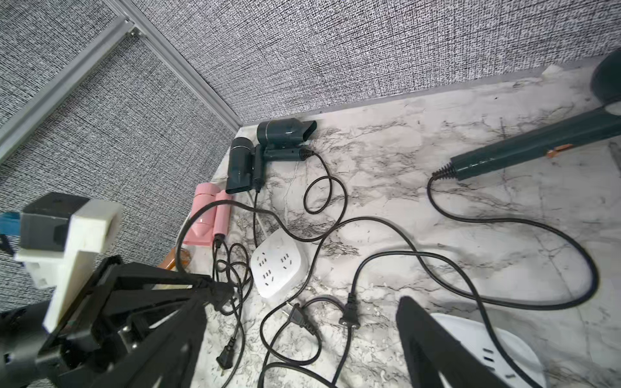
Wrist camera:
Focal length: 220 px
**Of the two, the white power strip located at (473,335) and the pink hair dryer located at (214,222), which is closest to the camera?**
the white power strip

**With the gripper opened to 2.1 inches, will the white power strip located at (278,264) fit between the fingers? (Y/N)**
N

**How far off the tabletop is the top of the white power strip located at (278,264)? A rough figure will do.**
approx. 1 inch

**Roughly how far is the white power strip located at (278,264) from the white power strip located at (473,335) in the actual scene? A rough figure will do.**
approx. 11 inches

